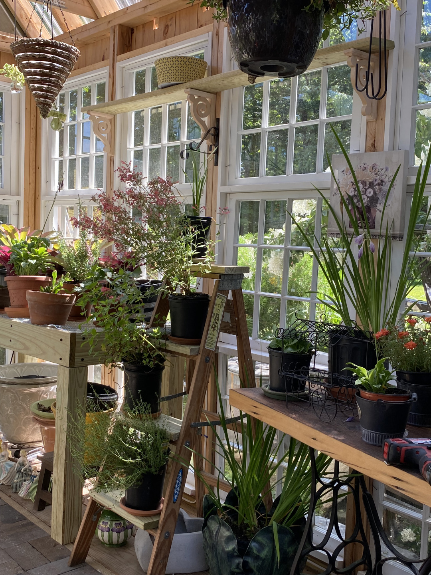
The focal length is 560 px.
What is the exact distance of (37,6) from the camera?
4.70 m

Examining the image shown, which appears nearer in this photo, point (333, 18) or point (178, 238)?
point (333, 18)

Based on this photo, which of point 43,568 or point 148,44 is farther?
point 148,44

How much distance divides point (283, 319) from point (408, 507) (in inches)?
41.8

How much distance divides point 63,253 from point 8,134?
104 inches

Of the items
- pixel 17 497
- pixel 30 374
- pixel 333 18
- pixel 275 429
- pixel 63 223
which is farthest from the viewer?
pixel 63 223

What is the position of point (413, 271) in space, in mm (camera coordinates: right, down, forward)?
(806, -66, 2293)

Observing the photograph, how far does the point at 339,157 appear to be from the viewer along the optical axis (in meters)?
2.54

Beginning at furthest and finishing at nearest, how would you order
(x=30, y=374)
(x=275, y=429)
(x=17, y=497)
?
(x=30, y=374)
(x=17, y=497)
(x=275, y=429)

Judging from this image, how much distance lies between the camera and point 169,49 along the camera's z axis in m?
3.62

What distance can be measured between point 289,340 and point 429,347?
1.52ft

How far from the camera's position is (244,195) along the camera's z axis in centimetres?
313

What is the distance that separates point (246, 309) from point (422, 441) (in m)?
1.81

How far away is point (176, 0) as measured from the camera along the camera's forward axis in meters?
3.40

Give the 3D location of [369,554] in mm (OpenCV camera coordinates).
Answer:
(567, 982, 2068)

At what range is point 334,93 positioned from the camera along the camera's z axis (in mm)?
2758

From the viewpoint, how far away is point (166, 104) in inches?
145

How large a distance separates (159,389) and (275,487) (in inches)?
38.0

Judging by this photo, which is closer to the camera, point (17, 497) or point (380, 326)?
point (380, 326)

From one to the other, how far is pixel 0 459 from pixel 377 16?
9.61ft

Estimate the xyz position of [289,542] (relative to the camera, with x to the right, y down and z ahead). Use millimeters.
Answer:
(266, 921, 2033)

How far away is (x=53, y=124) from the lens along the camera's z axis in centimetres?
341

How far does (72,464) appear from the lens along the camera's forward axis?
2396mm
